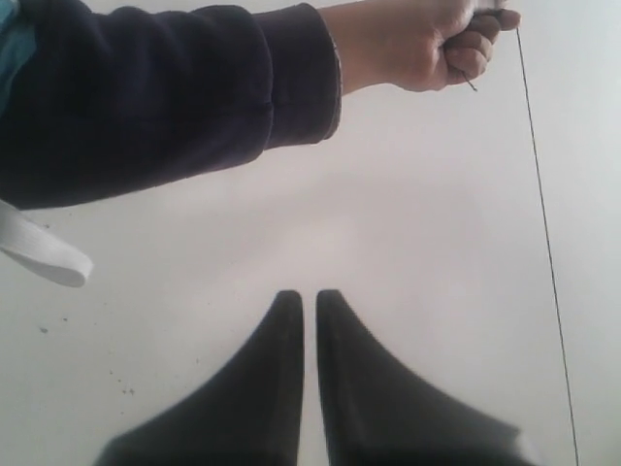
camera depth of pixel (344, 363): 78 mm
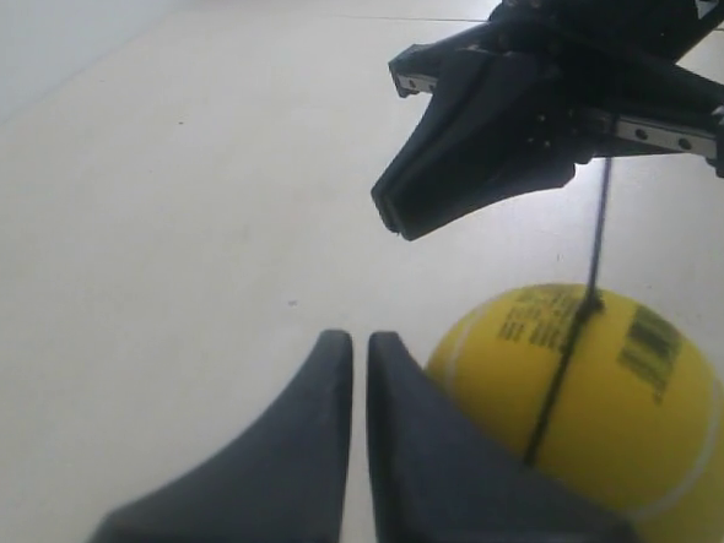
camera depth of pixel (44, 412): 322 mm
